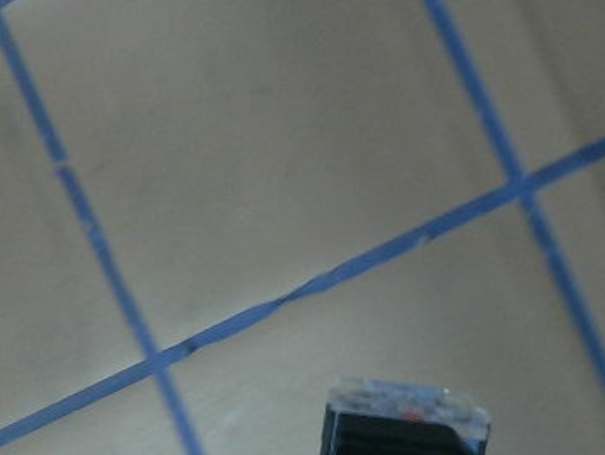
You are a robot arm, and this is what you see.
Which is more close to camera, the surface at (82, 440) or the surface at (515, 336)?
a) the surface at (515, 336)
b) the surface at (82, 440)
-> a)
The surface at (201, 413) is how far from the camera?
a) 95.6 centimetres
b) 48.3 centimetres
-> b)
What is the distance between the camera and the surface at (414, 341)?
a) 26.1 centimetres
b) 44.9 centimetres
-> b)
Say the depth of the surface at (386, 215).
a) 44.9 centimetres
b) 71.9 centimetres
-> a)
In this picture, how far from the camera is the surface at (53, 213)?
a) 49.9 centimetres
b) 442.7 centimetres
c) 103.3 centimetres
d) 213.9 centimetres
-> a)
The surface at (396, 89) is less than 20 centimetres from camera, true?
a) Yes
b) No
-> b)
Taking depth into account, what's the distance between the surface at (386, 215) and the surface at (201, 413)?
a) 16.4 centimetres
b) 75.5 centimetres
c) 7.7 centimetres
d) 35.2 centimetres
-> a)
